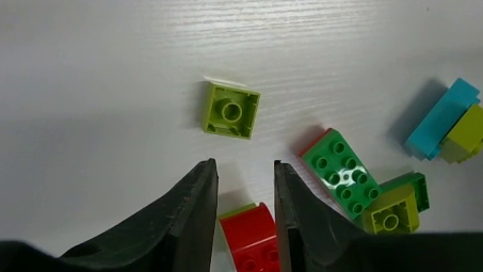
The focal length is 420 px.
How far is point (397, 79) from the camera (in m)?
0.33
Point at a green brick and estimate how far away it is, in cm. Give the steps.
Pixel: (331, 159)
Endpoints: (326, 187), (359, 160)
Apparent span = √((359 − 326)² + (187 − 160)²) = 43 px
Actual span ≈ 3.0 cm
Distance from the camera = focal length × actual span ÷ apparent span = 420 × 3.0 ÷ 43 = 29.3 cm
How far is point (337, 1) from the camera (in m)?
0.30
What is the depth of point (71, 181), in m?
0.27
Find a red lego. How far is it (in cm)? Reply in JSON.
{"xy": [248, 229], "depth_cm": 26.0}
